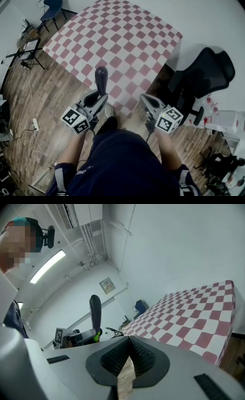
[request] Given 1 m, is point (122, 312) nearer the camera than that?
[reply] no
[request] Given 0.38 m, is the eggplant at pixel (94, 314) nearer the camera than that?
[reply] yes
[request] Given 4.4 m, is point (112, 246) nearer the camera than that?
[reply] yes
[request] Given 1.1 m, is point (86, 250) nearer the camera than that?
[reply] no
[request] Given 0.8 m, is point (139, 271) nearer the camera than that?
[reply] no
